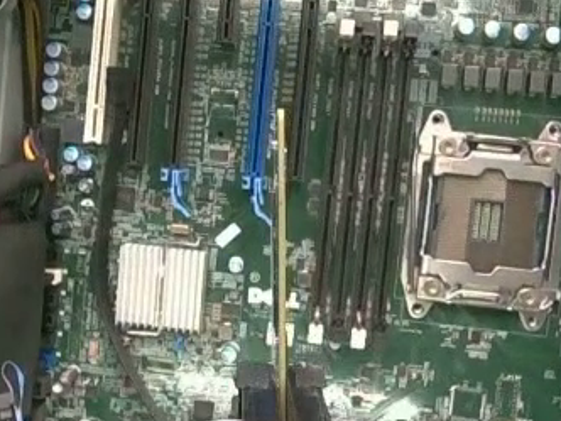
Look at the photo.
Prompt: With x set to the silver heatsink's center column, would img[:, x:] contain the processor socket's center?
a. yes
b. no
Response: a

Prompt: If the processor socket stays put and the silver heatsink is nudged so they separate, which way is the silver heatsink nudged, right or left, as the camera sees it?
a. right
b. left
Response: b

